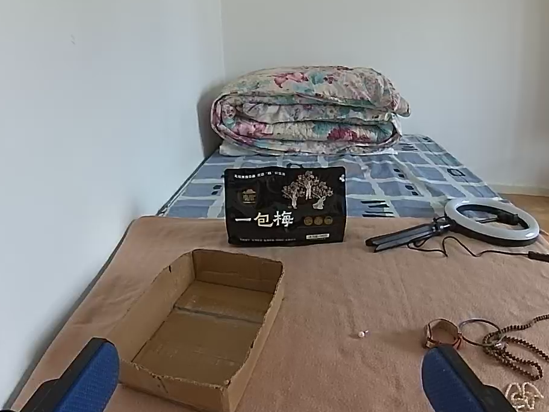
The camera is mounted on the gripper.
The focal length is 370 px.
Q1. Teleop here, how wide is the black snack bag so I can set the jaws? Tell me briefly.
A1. About 5.8 inches, judging by the image.

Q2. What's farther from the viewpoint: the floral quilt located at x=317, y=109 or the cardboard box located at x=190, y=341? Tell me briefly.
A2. Probably the floral quilt.

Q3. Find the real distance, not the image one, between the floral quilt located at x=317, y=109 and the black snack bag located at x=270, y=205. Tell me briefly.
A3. I get 29.0 inches.

